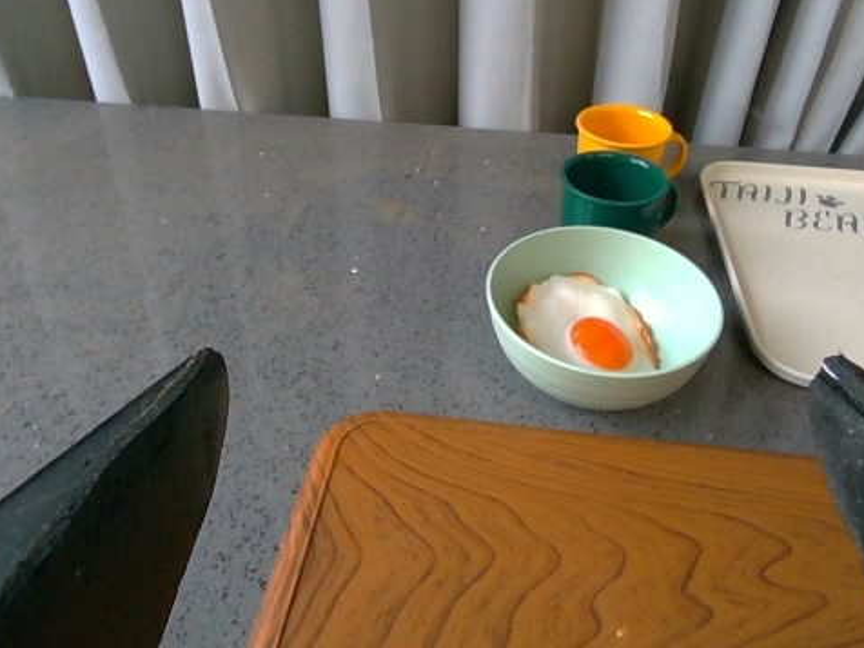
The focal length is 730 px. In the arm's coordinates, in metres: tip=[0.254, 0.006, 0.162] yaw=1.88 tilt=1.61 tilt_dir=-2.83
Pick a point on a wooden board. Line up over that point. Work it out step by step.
Wooden board: at (594, 540)
Spot straight below the gripper: below the image
Error right in the image ≈ 0.063 m
Error up in the image ≈ 0.139 m
Image right, in the arm's axes = (cos(yaw), sin(yaw)) = (cos(1.88), sin(1.88)) = (-0.304, 0.953)
Image up, in the arm's axes = (-sin(yaw), cos(yaw)) = (-0.953, -0.304)
Move = error right × image right + error up × image up = 0.063 × (-0.304, 0.953) + 0.139 × (-0.953, -0.304) = (-0.152, 0.018) m
Goal = tip + move = (0.254, 0.006) + (-0.152, 0.018) = (0.102, 0.024) m
Length of the move = √((-0.152)² + 0.018²) = 0.153 m
Lined up before moving (within 0.02 m)? 0.153 ≥ 0.02, so no
